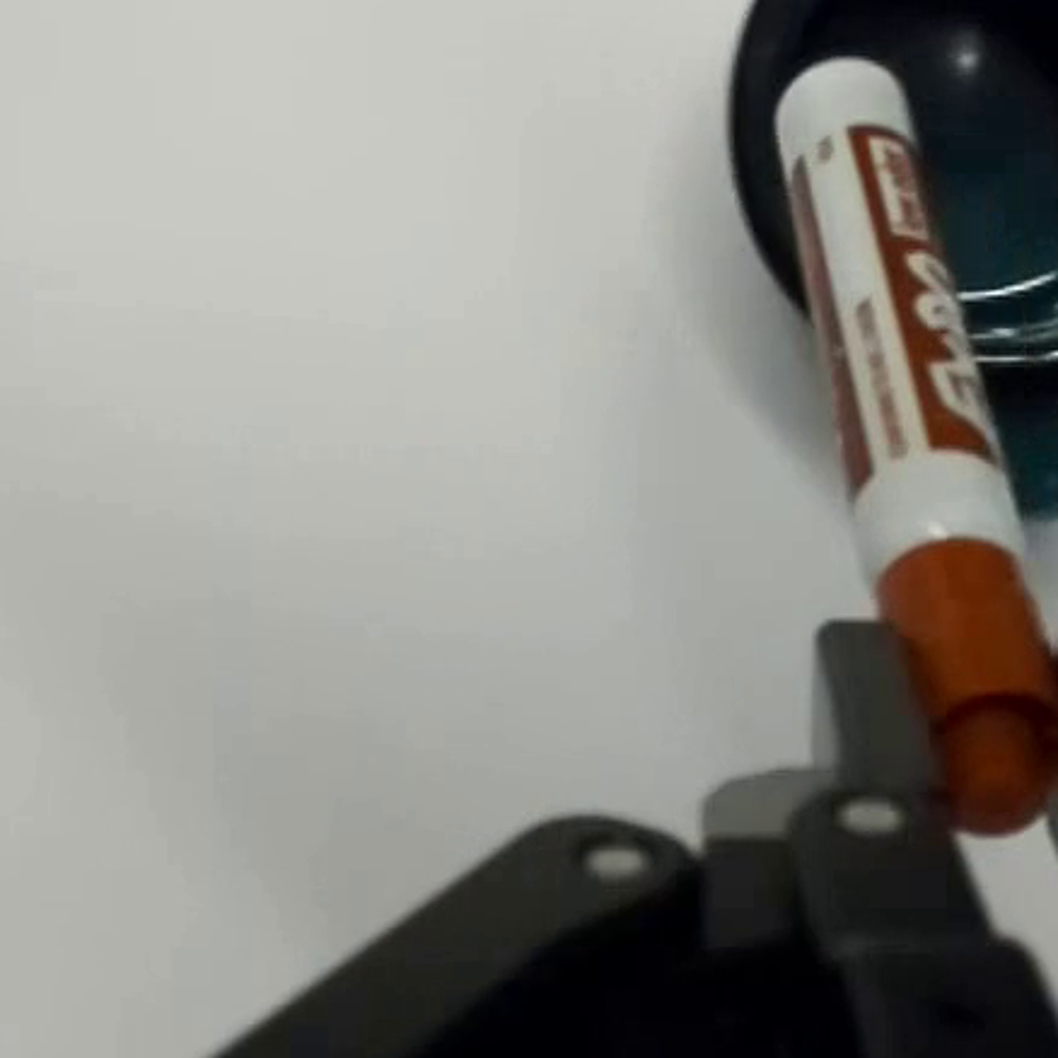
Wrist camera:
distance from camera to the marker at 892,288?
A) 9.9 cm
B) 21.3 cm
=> B
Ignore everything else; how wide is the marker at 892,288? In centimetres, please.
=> 1.7 cm
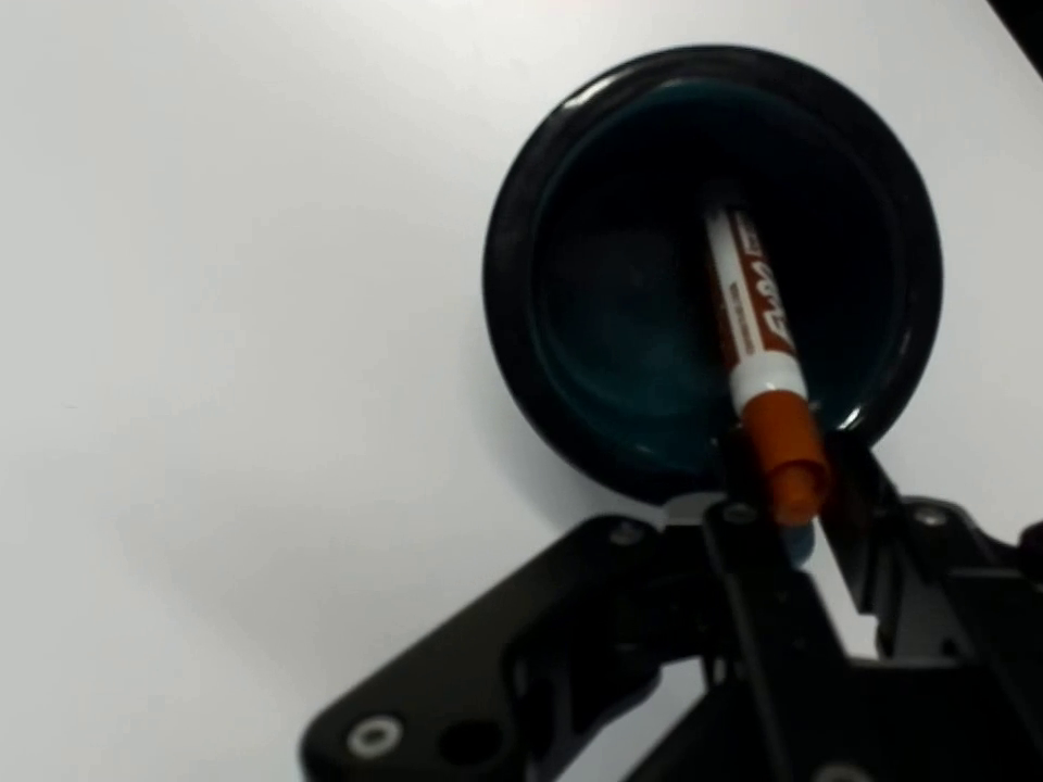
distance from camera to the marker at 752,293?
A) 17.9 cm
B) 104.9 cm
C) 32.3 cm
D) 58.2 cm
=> A
